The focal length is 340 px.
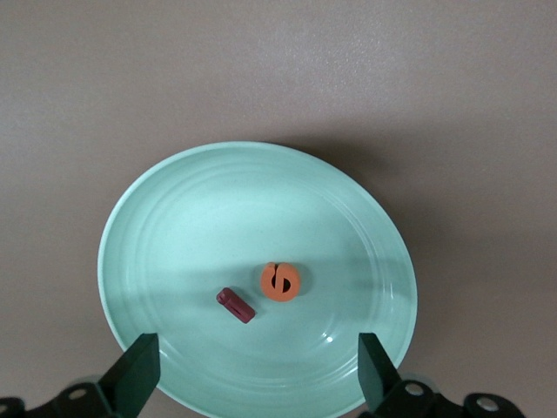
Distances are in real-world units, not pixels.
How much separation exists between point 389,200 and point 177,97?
0.463 ft

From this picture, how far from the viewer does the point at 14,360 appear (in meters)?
0.278

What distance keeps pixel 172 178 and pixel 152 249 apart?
0.056m

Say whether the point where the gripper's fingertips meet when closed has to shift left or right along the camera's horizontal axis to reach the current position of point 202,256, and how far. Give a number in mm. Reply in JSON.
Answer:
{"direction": "left", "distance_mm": 42}

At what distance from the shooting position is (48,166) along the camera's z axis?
0.224 meters

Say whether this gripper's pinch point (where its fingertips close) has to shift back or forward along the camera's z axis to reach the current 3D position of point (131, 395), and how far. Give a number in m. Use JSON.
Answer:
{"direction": "back", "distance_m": 0.043}

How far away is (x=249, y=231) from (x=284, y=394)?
0.120m

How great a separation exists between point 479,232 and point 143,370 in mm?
192

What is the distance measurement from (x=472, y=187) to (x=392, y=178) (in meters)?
0.045

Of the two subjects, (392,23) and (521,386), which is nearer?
(392,23)

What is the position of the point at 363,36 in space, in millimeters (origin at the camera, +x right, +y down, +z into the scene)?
(44, -94, 179)

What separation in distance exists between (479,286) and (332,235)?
3.84 inches

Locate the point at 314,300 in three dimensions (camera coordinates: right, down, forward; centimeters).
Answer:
(2.2, 5.8, 22.2)

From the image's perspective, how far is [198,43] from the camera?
19.0 cm

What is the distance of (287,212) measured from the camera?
0.207 metres

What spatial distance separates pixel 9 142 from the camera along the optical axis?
222 millimetres

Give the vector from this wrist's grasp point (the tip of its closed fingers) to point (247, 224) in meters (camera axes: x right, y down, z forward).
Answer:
(-0.011, -0.055, 0.049)

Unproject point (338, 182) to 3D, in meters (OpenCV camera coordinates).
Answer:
(0.030, -0.016, 0.181)

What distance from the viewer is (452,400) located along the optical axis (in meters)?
0.236

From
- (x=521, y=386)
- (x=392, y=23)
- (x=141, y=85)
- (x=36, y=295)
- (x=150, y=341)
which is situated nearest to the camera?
(x=150, y=341)

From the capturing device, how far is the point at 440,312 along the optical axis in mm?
218

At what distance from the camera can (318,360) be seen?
23.2 cm

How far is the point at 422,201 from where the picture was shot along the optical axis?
0.199m

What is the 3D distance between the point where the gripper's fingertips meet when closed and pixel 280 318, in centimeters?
6.7

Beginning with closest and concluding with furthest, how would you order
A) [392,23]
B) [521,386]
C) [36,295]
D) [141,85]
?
1. [392,23]
2. [141,85]
3. [521,386]
4. [36,295]

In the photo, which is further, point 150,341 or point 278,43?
point 278,43
